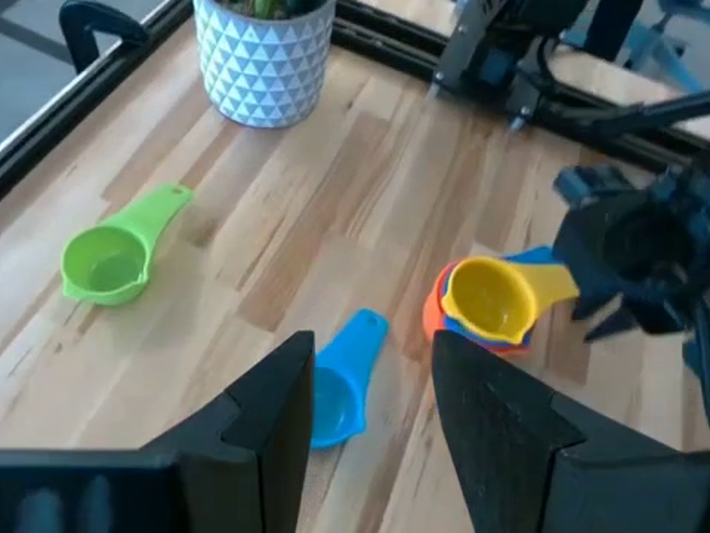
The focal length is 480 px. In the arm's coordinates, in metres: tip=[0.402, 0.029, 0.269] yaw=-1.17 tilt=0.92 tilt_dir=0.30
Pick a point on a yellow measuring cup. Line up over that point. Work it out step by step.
Yellow measuring cup: at (502, 290)
Spot straight below the gripper: (297, 505)
Gap right in the picture ≈ 0.162 m
Gap up in the picture ≈ 0.161 m
Picture right, in the arm's axes = (cos(yaw), sin(yaw)) = (cos(-1.17), sin(-1.17)) = (0.390, -0.921)
Picture up, in the arm's axes = (-sin(yaw), cos(yaw)) = (0.921, 0.390)
Move = gap right · picture right + gap up · picture up = 0.162 · (0.390, -0.921) + 0.161 · (0.921, 0.390) = (0.211, -0.086) m
New position = tip + move = (0.402, 0.029) + (0.211, -0.086) = (0.613, -0.057) m
Length of the move = √(0.211² + (-0.086)²) = 0.228 m
Lined up to begin with (within 0.02 m)? 0.228 ≥ 0.02, so no
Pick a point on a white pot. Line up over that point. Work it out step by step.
White pot: at (262, 54)
Spot straight below the gripper: (297, 505)
Gap right in the picture ≈ -0.056 m
Gap up in the picture ≈ 0.352 m
Picture right, in the arm's axes = (cos(yaw), sin(yaw)) = (cos(-1.17), sin(-1.17)) = (0.390, -0.921)
Picture up, in the arm's axes = (-sin(yaw), cos(yaw)) = (0.921, 0.390)
Move = gap right · picture right + gap up · picture up = -0.056 · (0.390, -0.921) + 0.352 · (0.921, 0.390) = (0.302, 0.189) m
New position = tip + move = (0.402, 0.029) + (0.302, 0.189) = (0.704, 0.218) m
Length of the move = √(0.302² + 0.189²) = 0.356 m
Lined up to begin with (within 0.02 m)? 0.356 ≥ 0.02, so no
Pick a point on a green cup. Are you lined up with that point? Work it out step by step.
Green cup: at (107, 253)
Spot straight below the gripper: (297, 505)
Gap right in the picture ≈ -0.172 m
Gap up in the picture ≈ 0.187 m
Picture right, in the arm's axes = (cos(yaw), sin(yaw)) = (cos(-1.17), sin(-1.17)) = (0.390, -0.921)
Picture up, in the arm's axes = (-sin(yaw), cos(yaw)) = (0.921, 0.390)
Move = gap right · picture right + gap up · picture up = -0.172 · (0.390, -0.921) + 0.187 · (0.921, 0.390) = (0.105, 0.231) m
New position = tip + move = (0.402, 0.029) + (0.105, 0.231) = (0.507, 0.260) m
Length of the move = √(0.105² + 0.231²) = 0.254 m
Lined up (within 0.02 m)? 0.254 ≥ 0.02, so no
